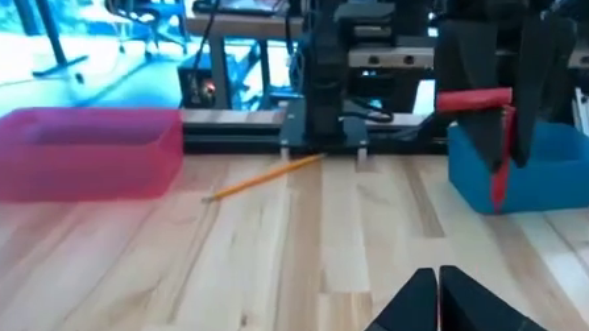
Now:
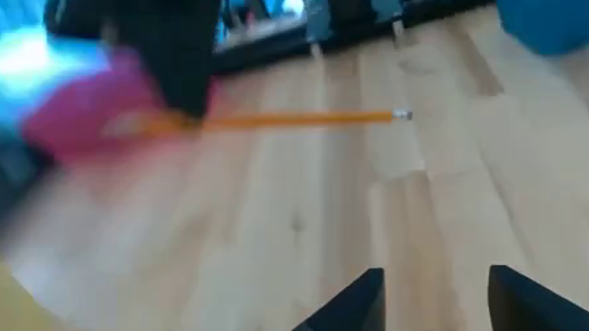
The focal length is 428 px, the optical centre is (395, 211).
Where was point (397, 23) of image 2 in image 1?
[362, 150]
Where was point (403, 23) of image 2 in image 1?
[367, 151]
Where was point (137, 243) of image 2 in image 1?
[67, 305]
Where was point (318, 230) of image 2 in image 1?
[265, 330]
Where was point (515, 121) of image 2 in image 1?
hidden
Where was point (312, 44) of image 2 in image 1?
[283, 147]
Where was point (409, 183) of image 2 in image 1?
[354, 301]
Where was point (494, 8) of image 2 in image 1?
[445, 161]
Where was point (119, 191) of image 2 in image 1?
[53, 244]
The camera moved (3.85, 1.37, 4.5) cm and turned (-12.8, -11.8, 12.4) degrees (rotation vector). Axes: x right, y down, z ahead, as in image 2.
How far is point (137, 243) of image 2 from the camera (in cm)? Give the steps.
In image 1: (67, 305)
Lens distortion: small
With the camera's turn undone = (67, 305) rotated by (12.8, 11.8, -12.4) degrees = (211, 253)
Shift in x = 211 - 137 = 74 px
Pixels from centre = 211 - 395 = -184 px
Depth = (focal length · move right - pixels from centre · move ahead) / shift = (428 · 3.85 - (-184) · 4.5) / 74 = (1647.8 - (-828)) / 74 = 2475.8 / 74 = 33.5 cm
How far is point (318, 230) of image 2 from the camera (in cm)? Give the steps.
In image 1: (265, 330)
Lens distortion: small
With the camera's turn undone = (265, 330) rotated by (12.8, 11.8, -12.4) degrees = (376, 243)
Shift in x = 376 - 318 = 58 px
Pixels from centre = 376 - 395 = -19 px
Depth = (focal length · move right - pixels from centre · move ahead) / shift = (428 · 3.85 - (-19) · 4.5) / 58 = (1647.8 - (-85.5)) / 58 = 1733.3 / 58 = 29.9 cm
